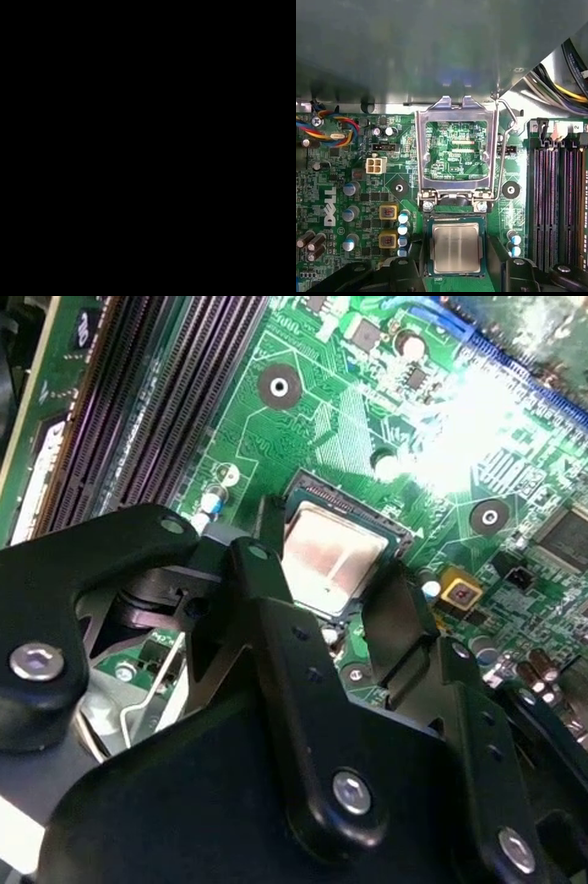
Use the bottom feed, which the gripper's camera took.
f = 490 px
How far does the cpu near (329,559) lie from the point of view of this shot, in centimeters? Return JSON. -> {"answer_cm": 15.2}
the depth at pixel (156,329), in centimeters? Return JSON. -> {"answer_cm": 12.2}
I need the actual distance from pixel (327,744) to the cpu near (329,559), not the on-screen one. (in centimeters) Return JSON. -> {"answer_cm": 8.9}
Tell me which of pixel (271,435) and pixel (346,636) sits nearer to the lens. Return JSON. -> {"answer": "pixel (271,435)"}
